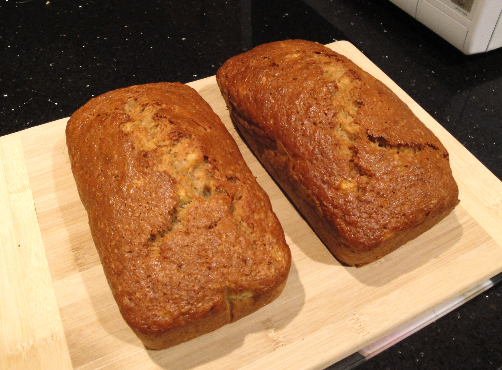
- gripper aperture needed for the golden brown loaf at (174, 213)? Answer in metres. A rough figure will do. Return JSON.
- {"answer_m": 0.12}
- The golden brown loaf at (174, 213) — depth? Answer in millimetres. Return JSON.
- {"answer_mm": 409}
